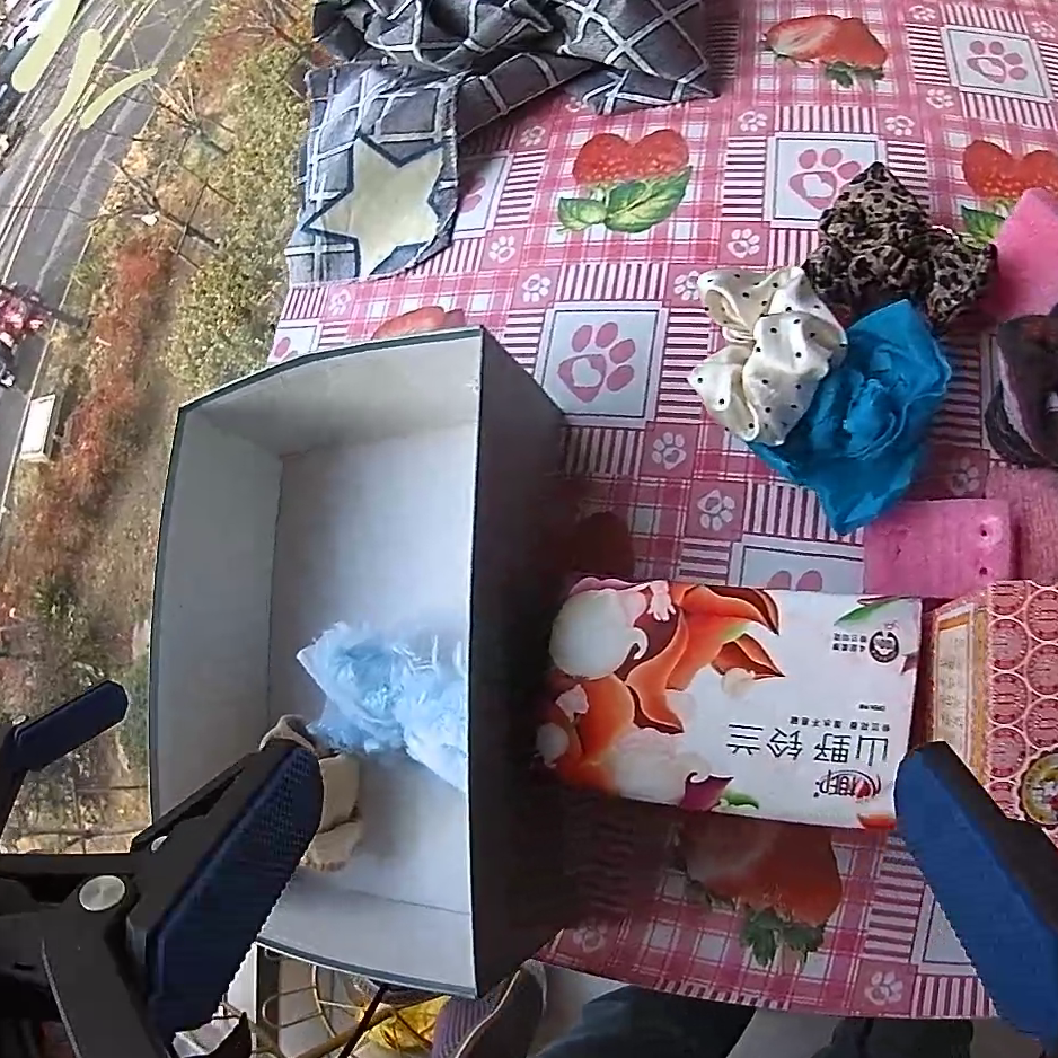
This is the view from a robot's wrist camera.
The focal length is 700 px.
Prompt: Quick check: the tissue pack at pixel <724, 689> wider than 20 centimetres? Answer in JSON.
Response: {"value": false}

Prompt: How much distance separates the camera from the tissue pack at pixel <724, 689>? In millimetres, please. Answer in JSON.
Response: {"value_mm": 269}

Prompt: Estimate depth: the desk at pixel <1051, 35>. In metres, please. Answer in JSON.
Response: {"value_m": 0.311}

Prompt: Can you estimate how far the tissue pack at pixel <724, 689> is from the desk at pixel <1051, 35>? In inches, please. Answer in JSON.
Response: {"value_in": 19.4}

